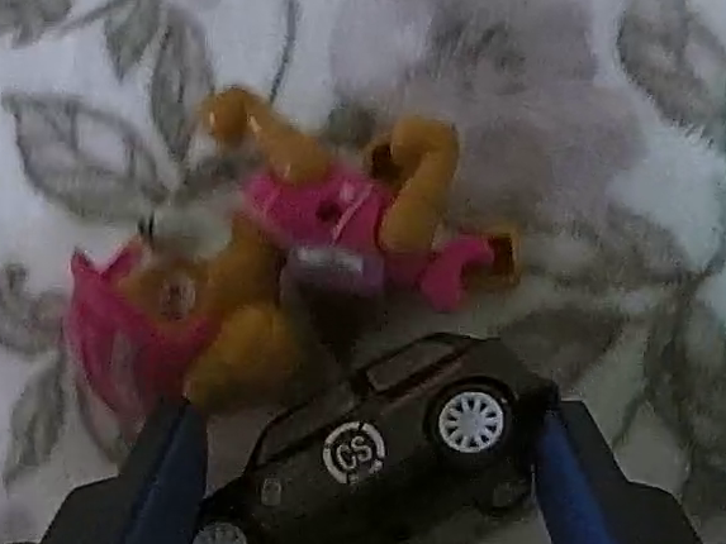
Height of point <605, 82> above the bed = 0 centimetres
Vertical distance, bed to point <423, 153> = 2 centimetres
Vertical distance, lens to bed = 15 centimetres
